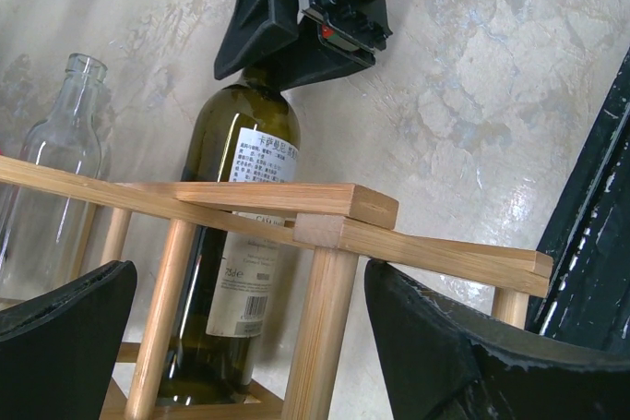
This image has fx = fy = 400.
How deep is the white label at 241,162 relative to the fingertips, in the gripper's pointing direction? ~9.7 centimeters
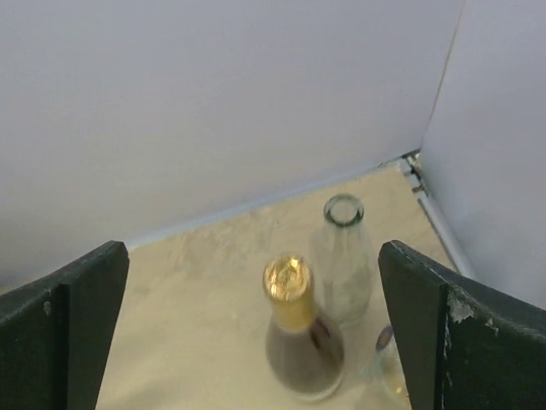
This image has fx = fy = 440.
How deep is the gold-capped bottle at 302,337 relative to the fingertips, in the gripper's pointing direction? ~3.9 centimeters
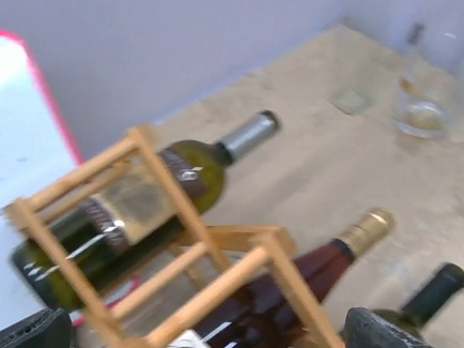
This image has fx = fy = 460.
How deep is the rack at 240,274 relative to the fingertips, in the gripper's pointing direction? ~9.6 centimeters
